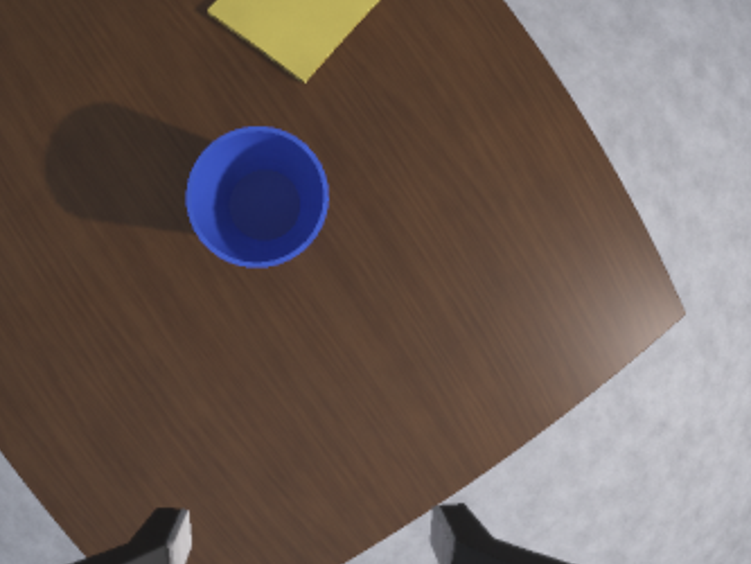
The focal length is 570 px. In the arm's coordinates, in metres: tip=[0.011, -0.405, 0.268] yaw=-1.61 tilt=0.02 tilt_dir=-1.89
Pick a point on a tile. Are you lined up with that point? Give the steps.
Tile: pixel (294, 5)
Going straight down, the gripper lands at: (299, 324)
Gap right in the image ≈ 0.001 m
Gap up in the image ≈ 0.239 m
Image right, in the arm's axes = (cos(yaw), sin(yaw)) = (cos(-1.61), sin(-1.61)) = (-0.039, -0.999)
Image up, in the arm's axes = (-sin(yaw), cos(yaw)) = (0.999, -0.039)
Move = gap right * image right + gap up * image up = 0.001 * (-0.039, -0.999) + 0.239 * (0.999, -0.039) = (0.239, -0.010) m
New position = tip + move = (0.011, -0.405) + (0.239, -0.010) = (0.250, -0.415) m
Length of the move = sqrt(0.239^2 + (-0.010)^2) = 0.239 m
Lined up (within 0.02 m)? 0.239 >= 0.02, so no
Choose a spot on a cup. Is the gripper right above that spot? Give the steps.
Cup: pixel (258, 197)
Going straight down, the gripper lands at: (299, 324)
Gap right in the image ≈ -0.029 m
Gap up in the image ≈ 0.094 m
Image right, in the arm's axes = (cos(yaw), sin(yaw)) = (cos(-1.61), sin(-1.61)) = (-0.039, -0.999)
Image up, in the arm's axes = (-sin(yaw), cos(yaw)) = (0.999, -0.039)
Move = gap right * image right + gap up * image up = -0.029 * (-0.039, -0.999) + 0.094 * (0.999, -0.039) = (0.095, 0.025) m
New position = tip + move = (0.011, -0.405) + (0.095, 0.025) = (0.106, -0.380) m
Length of the move = sqrt(0.095^2 + 0.025^2) = 0.098 m
Lined up (within 0.02 m)? 0.098 >= 0.02, so no
